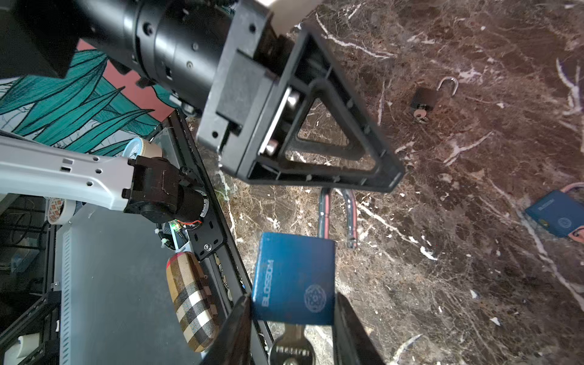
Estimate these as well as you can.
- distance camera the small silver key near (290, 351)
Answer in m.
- 0.083 meters
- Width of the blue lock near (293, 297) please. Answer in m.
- 0.035 meters
